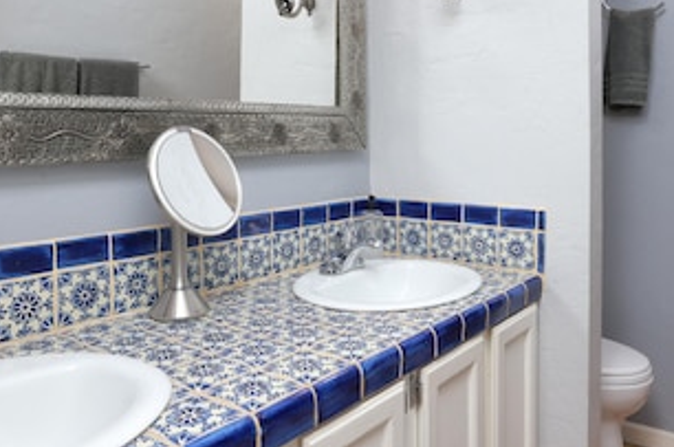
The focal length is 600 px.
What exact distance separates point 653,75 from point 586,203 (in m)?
0.98

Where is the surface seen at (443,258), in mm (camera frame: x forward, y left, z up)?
(1846, -331, -98)

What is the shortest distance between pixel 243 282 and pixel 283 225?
0.65 feet

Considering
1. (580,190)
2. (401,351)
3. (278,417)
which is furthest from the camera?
(580,190)

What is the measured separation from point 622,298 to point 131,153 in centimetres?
196

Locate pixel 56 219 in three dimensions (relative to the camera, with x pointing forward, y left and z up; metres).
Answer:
(1.22, 0.55, 0.02)

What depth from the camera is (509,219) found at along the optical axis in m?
1.71

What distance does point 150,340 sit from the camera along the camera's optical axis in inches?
46.3

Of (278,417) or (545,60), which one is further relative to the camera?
(545,60)

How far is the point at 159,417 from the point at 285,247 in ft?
2.85

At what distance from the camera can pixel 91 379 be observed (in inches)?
40.4

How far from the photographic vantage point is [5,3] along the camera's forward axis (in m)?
1.09

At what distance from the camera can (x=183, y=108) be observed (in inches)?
55.3

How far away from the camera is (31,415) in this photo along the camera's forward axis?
1.00 m

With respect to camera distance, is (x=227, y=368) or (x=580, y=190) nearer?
(x=227, y=368)

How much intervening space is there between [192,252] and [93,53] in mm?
504

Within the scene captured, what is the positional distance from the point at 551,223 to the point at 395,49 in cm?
73

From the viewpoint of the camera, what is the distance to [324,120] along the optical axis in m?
1.78

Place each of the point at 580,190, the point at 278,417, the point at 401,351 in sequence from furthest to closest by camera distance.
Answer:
the point at 580,190, the point at 401,351, the point at 278,417

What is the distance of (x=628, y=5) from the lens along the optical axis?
221 centimetres

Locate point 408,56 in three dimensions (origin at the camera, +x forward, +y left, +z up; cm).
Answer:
(185, -23, 54)

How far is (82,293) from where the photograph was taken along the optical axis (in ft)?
4.12
